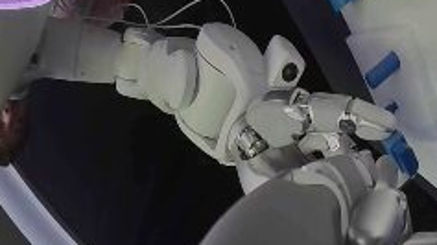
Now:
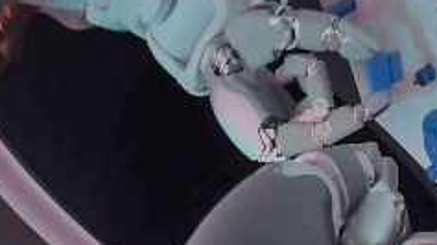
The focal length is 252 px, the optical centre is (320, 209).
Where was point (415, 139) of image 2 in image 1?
out of view
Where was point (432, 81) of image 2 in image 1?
out of view
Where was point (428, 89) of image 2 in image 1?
out of view
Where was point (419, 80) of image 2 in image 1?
out of view
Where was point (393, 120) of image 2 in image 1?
out of view
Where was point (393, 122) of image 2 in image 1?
out of view
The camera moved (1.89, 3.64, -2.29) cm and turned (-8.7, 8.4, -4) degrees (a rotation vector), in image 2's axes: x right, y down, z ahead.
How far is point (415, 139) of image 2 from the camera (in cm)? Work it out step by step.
In image 1: out of view, so can't triangulate
Depth ≈ 32.4 cm
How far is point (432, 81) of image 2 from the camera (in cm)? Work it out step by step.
In image 1: out of view, so can't triangulate
Depth ≈ 21.9 cm
